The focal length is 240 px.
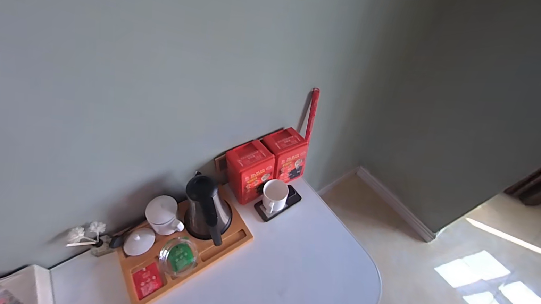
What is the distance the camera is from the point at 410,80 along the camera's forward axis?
1.37 meters

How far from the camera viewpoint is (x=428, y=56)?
4.125 ft

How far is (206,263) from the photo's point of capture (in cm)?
72.1

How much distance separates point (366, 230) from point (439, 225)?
0.45 metres

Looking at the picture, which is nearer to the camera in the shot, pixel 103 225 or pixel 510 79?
pixel 103 225

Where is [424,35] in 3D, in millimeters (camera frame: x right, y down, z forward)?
(799, -604, 1252)

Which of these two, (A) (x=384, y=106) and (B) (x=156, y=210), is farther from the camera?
(A) (x=384, y=106)

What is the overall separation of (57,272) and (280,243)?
0.67 metres

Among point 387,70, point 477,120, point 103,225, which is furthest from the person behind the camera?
point 387,70

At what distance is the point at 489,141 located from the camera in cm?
111.4

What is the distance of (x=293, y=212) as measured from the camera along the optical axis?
2.942 ft

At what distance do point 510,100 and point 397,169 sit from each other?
72.8 centimetres

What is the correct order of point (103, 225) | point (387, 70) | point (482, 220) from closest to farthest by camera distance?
1. point (103, 225)
2. point (387, 70)
3. point (482, 220)

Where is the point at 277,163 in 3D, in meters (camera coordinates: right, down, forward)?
(0.025, 0.038, 0.819)

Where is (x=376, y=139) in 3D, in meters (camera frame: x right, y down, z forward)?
(0.761, -0.088, 1.727)

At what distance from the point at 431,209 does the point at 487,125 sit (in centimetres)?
65.3

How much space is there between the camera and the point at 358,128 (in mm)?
1806

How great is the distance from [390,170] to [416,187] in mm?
201

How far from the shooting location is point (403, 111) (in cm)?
147.9

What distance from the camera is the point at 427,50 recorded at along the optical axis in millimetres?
1249

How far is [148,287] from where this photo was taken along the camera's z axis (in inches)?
26.40

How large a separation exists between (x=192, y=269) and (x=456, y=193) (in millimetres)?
1421

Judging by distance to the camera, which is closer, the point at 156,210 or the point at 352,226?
the point at 156,210
